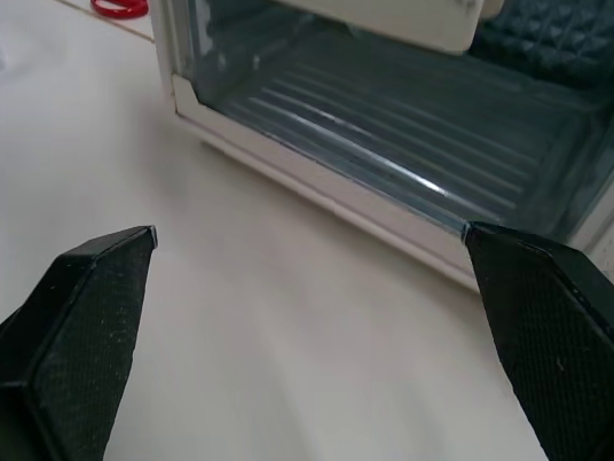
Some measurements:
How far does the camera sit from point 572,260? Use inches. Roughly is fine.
approximately 3 in

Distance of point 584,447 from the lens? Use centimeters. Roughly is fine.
approximately 7 cm

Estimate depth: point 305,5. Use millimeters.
approximately 170 mm

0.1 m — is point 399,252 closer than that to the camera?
no

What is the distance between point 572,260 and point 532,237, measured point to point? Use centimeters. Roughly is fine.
approximately 1 cm

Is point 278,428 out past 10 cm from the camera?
yes

